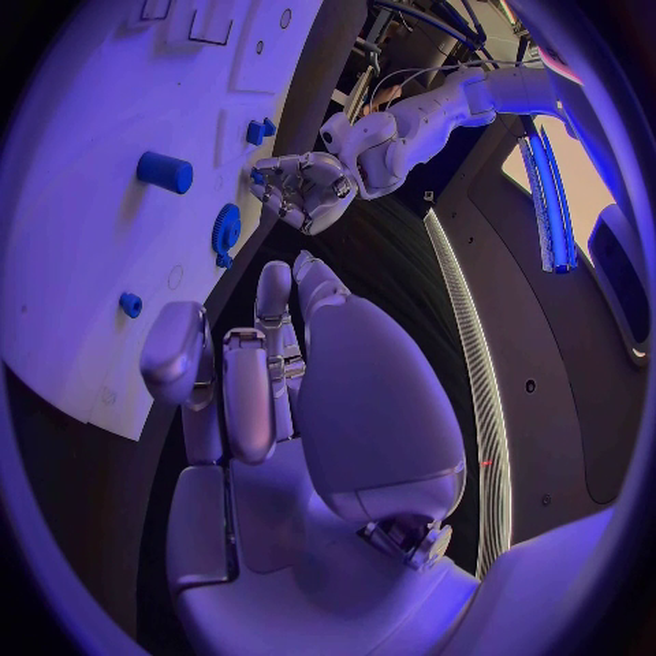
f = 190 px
In camera coordinates, the surface at (x=223, y=166) has a depth of 165 mm.
The camera's distance to the surface at (x=208, y=242) comes out to 210 mm.
Between the surface at (x=204, y=161) and the surface at (x=428, y=186), the one closer to the camera is the surface at (x=204, y=161).
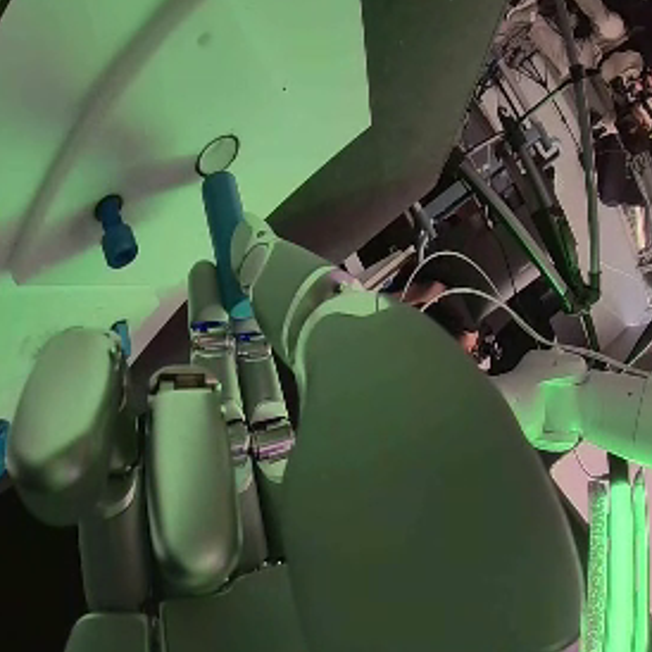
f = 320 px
In camera coordinates, the shorter blue pin seen at (x=115, y=232) has a depth of 101 mm.
The camera's distance to the surface at (x=403, y=258) comes out to 1370 mm.
Between the surface at (x=141, y=339) and the surface at (x=258, y=91), the one closer to the camera is the surface at (x=258, y=91).
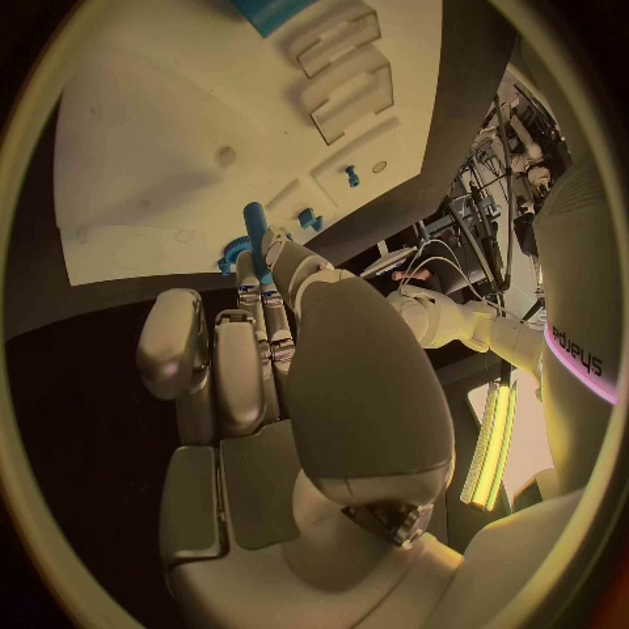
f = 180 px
In camera coordinates, the surface at (x=283, y=216) has a depth of 236 mm.
The camera's distance to the surface at (x=443, y=164) comes out to 239 mm.
Between the surface at (x=391, y=148) and the surface at (x=448, y=210), the one closer to the camera is the surface at (x=391, y=148).
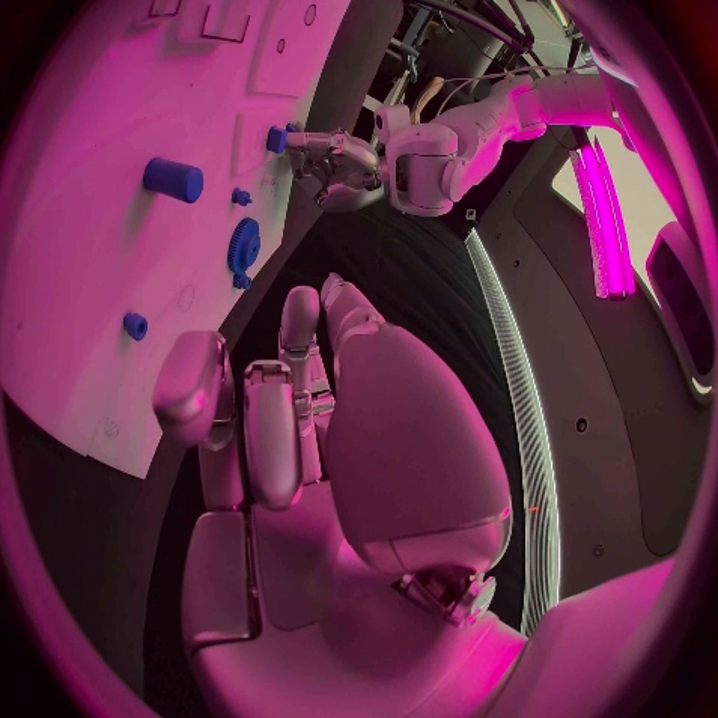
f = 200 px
In camera coordinates, the surface at (x=520, y=375) has a depth of 1286 mm.
The camera's distance to the blue gear seen at (x=243, y=252) comes out to 218 mm.
Between the surface at (x=476, y=277) and the surface at (x=282, y=166), the one closer to the camera is the surface at (x=282, y=166).
